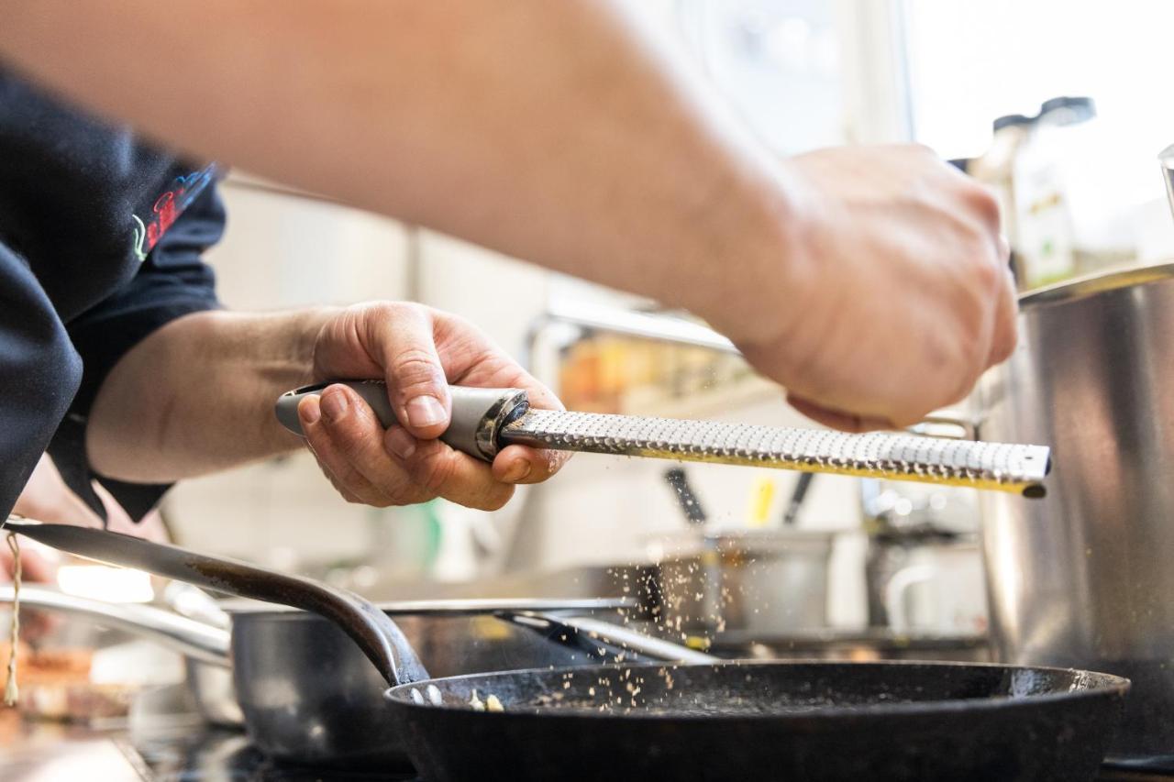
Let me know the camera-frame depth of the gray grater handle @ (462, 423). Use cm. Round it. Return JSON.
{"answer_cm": 82}
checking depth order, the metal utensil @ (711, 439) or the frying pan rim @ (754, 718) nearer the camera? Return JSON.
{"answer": "frying pan rim"}
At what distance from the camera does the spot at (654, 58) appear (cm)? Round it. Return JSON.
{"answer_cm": 50}
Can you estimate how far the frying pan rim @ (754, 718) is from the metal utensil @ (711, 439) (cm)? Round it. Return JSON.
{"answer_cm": 16}
